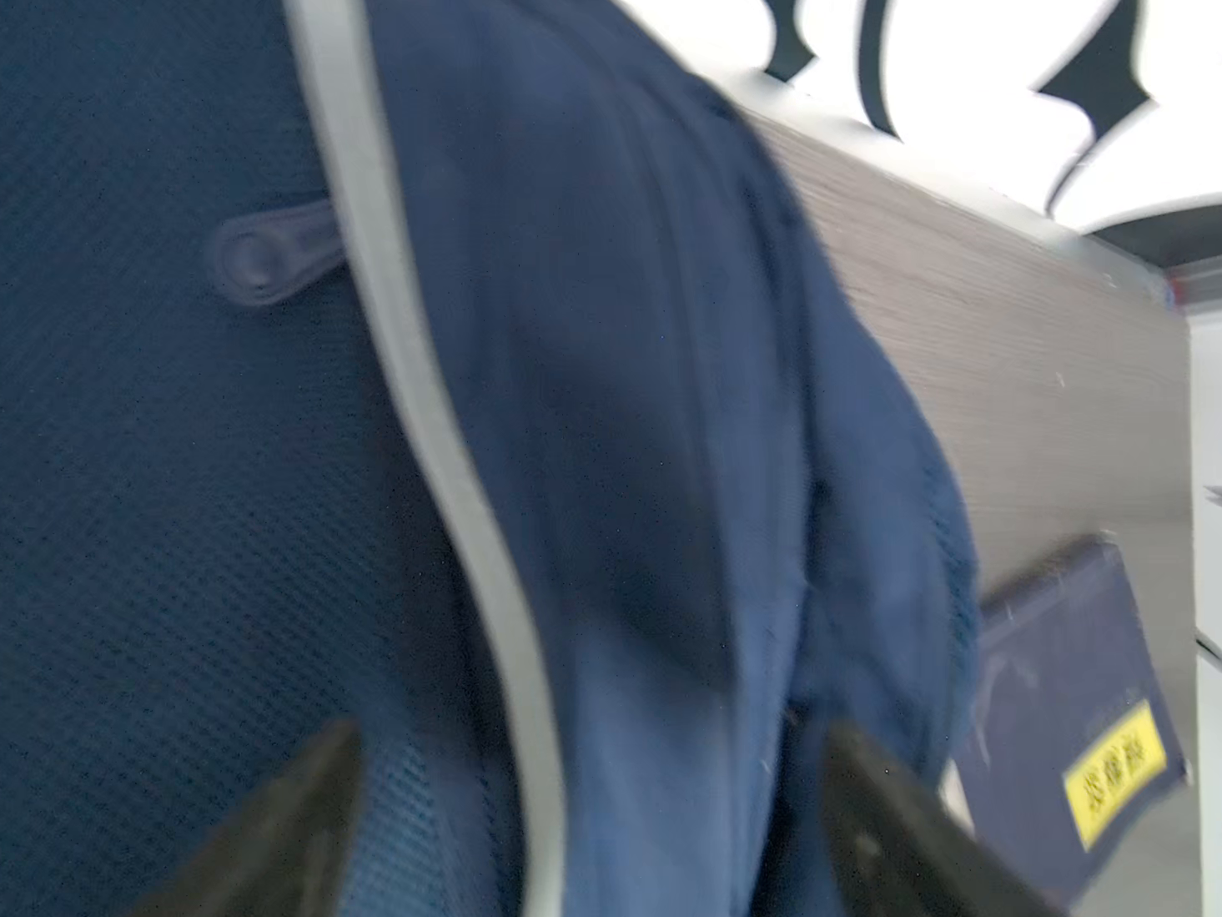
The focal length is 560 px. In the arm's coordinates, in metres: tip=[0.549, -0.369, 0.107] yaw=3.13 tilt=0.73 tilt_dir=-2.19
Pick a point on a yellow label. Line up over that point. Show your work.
Yellow label: pixel (1115, 772)
Where the gripper would land: (441, 647)
Error right in the picture ~ 0.360 m
Error up in the picture ~ -0.094 m
Picture right, in the arm's axes = (cos(yaw), sin(yaw)) = (cos(3.13), sin(3.13)) = (-1.000, 0.012)
Picture up, in the arm's axes = (-sin(yaw), cos(yaw)) = (-0.012, -1.000)
Move = error right * picture right + error up * picture up = 0.360 * (-1.000, 0.012) + (-0.094) * (-0.012, -1.000) = (-0.359, 0.098) m
Goal = tip + move = (0.549, -0.369) + (-0.359, 0.098) = (0.190, -0.271) m
Length of the move = sqrt((-0.359)**2 + 0.098**2) = 0.372 m
Lined up to begin with (within 0.02 m)? 0.372 >= 0.02, so no
